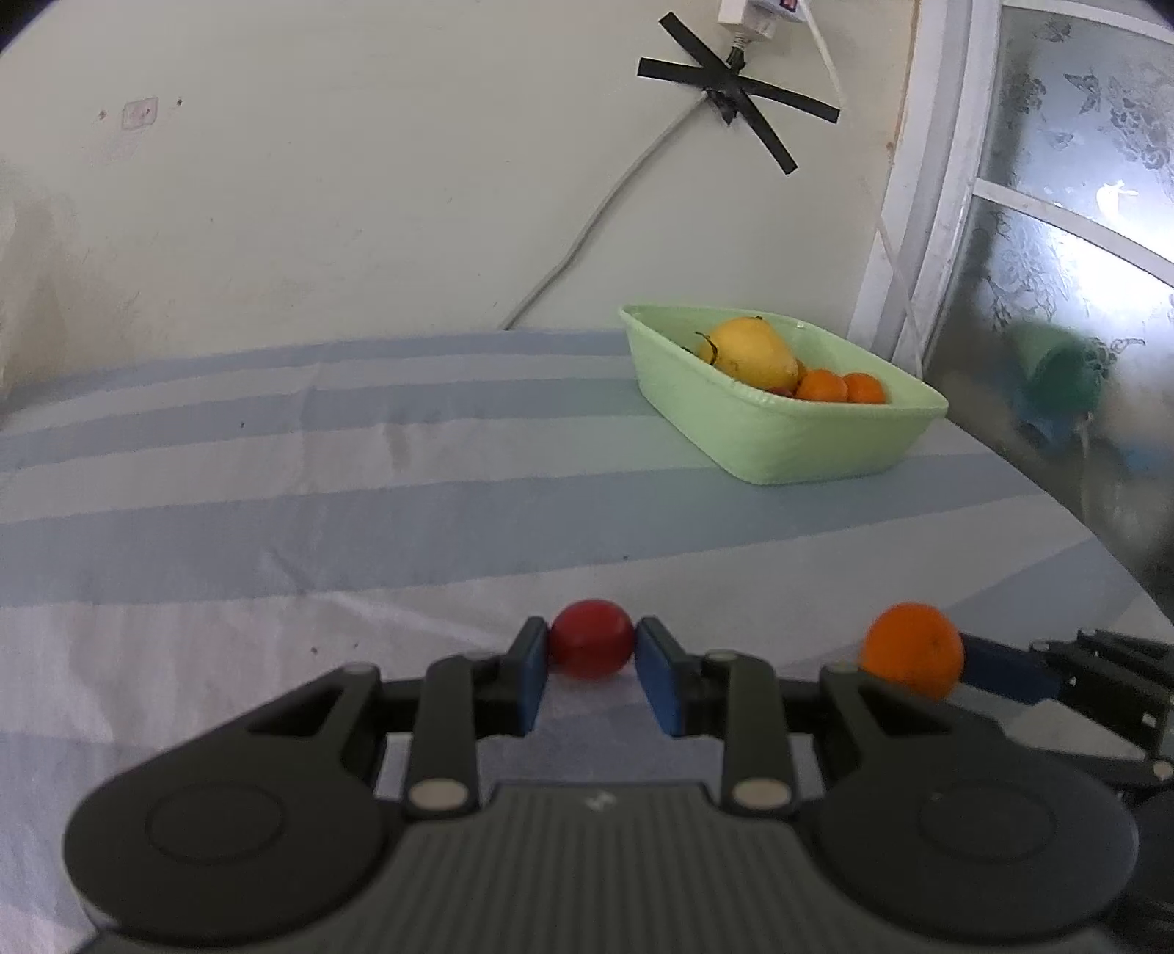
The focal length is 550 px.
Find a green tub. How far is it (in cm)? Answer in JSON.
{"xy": [778, 433], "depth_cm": 24.0}
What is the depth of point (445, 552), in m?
0.20
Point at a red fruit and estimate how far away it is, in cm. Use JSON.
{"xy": [590, 638], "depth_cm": 14.0}
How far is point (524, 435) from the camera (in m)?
0.28
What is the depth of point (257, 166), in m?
0.29
